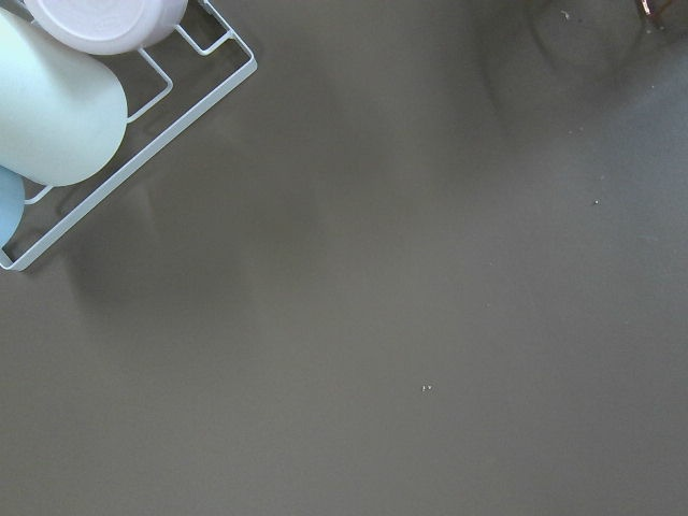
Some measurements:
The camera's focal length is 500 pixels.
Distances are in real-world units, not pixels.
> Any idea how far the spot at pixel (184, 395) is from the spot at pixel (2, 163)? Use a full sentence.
The straight-line distance between the spot at pixel (184, 395) and the spot at pixel (2, 163) is 180 mm.
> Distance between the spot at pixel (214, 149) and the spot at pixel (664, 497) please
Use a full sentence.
The 3D distance between the spot at pixel (214, 149) and the spot at pixel (664, 497) comes to 389 mm.
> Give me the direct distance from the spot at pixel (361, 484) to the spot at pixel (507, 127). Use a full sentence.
The direct distance between the spot at pixel (361, 484) and the spot at pixel (507, 127) works out to 267 mm.
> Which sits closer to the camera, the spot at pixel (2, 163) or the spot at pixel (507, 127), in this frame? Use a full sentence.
In this photo, of the spot at pixel (2, 163) and the spot at pixel (507, 127), the one closer to the camera is the spot at pixel (2, 163).
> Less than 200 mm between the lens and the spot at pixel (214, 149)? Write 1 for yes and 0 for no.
0
